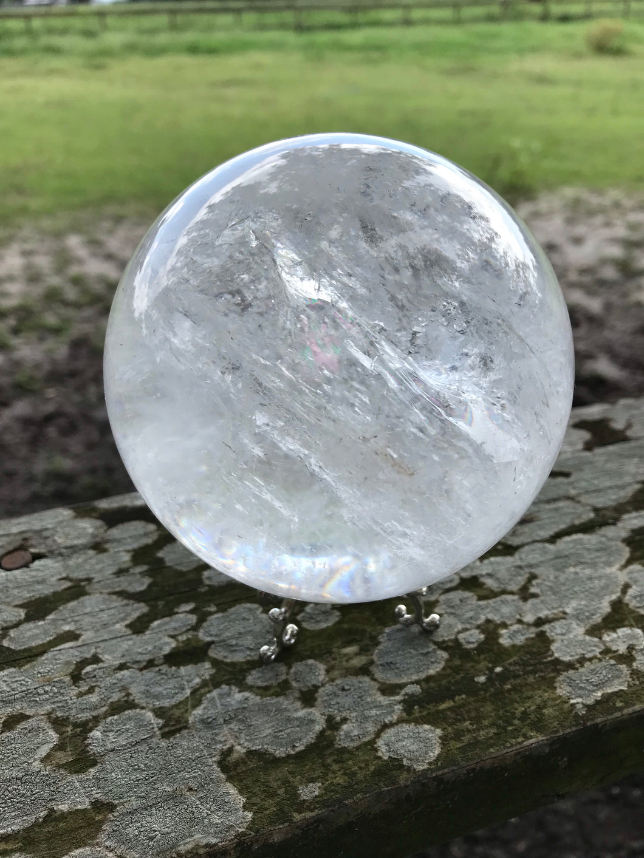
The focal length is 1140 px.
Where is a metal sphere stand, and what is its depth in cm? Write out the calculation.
Location: (292, 628)
Edges: (274, 626), (438, 614)
Apparent size = sqrt((438 - 274)^2 + (626 - 614)^2) = 164 px
Actual size ≈ 4.4 cm
Depth = focal length * actual size / apparent size = 1140 * 4.4 / 164 = 30.6 cm
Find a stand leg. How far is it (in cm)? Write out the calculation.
Location: (280, 628)
Edges: (273, 660), (284, 599)
Apparent size = sqrt((284 - 273)^2 + (660 - 599)^2) = 62 px
Actual size ≈ 1.7 cm
Depth = focal length * actual size / apparent size = 1140 * 1.7 / 62 = 31.3 cm
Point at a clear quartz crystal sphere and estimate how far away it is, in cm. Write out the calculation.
Location: (338, 367)
Edges: (318, 600), (355, 134)
Apparent size = sqrt((355 - 318)^2 + (600 - 134)^2) = 467 px
Actual size ≈ 10.5 cm
Depth = focal length * actual size / apparent size = 1140 * 10.5 / 467 = 25.6 cm
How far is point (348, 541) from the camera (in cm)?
25.9
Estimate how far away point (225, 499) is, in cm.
26.0
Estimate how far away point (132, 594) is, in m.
0.332
